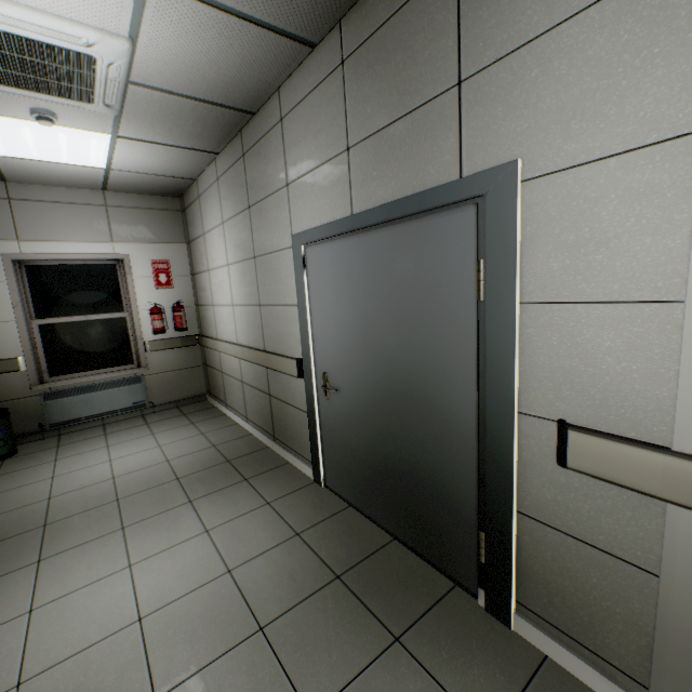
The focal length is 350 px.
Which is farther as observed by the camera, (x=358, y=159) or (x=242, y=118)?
(x=242, y=118)

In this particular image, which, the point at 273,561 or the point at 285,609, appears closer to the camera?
the point at 285,609

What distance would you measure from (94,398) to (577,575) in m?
5.68

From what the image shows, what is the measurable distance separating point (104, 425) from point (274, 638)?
4.56m

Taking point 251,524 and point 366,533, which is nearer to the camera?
point 366,533

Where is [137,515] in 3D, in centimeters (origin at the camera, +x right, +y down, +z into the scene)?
(-173, 140, 287)

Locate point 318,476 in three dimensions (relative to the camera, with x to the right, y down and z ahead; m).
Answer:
(-0.25, 1.17, 3.11)

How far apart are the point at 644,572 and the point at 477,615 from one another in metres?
0.90

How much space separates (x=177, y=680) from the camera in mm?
1604

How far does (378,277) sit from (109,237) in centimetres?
469

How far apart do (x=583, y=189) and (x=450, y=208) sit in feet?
1.83

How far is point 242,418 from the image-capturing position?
15.2 ft

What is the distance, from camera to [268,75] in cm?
251

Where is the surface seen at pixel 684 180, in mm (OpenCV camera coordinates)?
(1010, -495, 1031)

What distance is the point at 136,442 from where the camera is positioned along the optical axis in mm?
4344

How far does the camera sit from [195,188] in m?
4.76

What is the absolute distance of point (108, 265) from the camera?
5.10 m

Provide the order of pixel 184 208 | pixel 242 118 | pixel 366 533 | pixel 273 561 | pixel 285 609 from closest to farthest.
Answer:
pixel 285 609 → pixel 273 561 → pixel 366 533 → pixel 242 118 → pixel 184 208

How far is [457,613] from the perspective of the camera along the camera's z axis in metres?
1.83

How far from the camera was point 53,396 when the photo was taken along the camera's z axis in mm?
4652

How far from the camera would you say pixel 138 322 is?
5223mm

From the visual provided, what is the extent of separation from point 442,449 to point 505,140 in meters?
1.51

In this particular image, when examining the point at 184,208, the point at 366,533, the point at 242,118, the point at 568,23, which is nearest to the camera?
the point at 568,23
